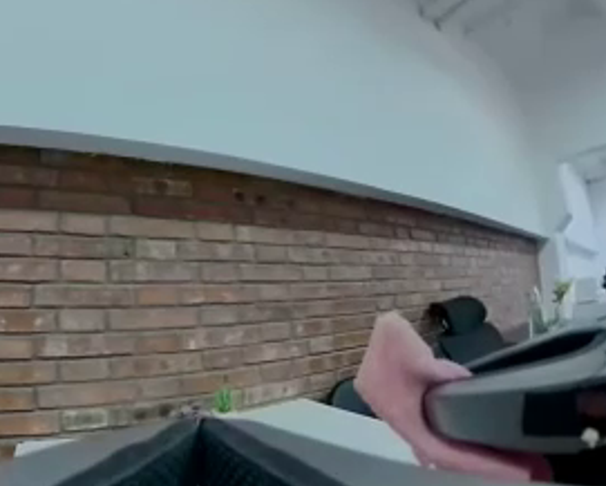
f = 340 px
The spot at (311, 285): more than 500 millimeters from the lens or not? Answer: Yes
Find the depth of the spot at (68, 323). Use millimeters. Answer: 609 millimeters
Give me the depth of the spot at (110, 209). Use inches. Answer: 28.6 inches
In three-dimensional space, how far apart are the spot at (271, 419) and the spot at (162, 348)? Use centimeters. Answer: 33.5 centimeters
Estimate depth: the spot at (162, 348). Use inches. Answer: 29.3 inches
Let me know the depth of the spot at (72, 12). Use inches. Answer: 23.9 inches
